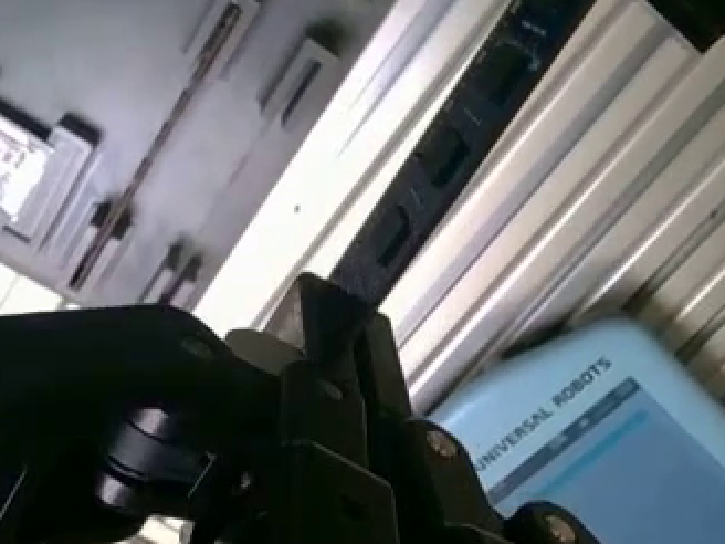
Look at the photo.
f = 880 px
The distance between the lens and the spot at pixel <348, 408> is 4.5 inches.
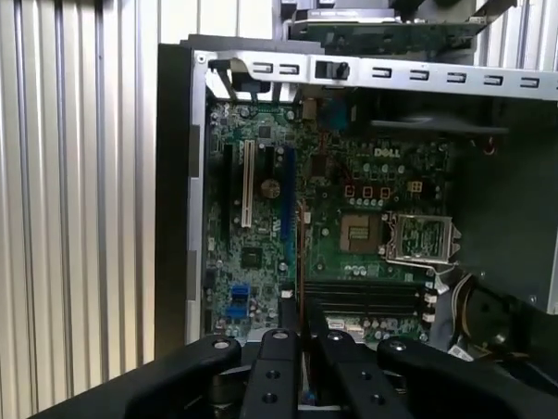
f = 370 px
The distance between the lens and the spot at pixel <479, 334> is 16.1 inches.
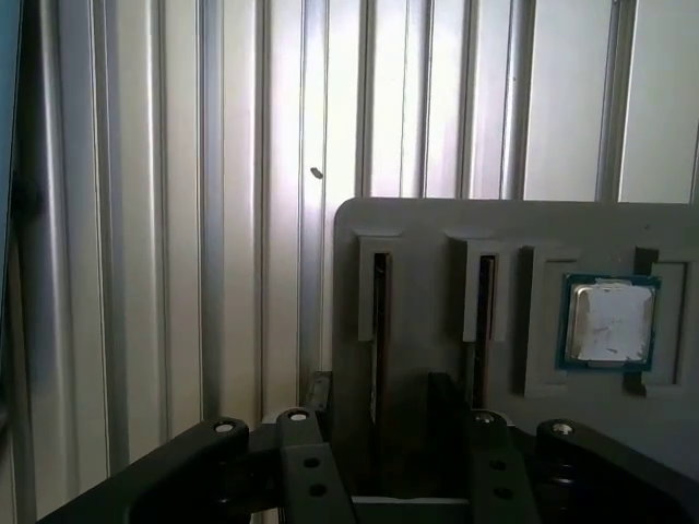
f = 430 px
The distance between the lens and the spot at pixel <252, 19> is 6.4 inches.
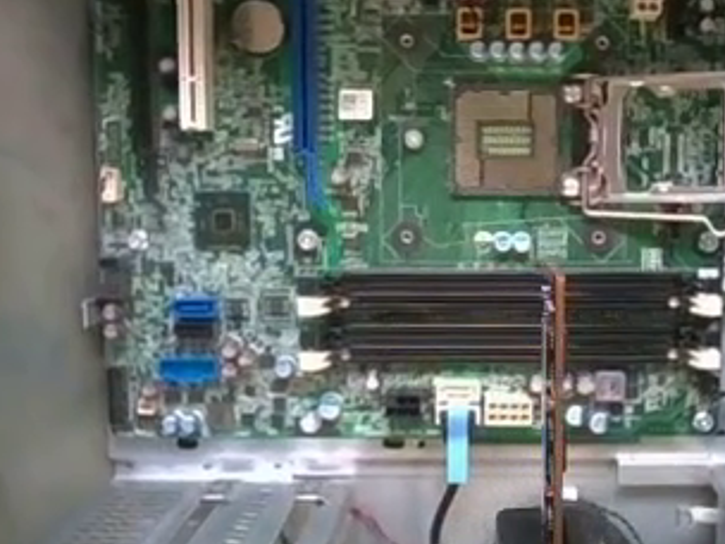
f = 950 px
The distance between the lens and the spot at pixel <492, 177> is 14.2 inches.
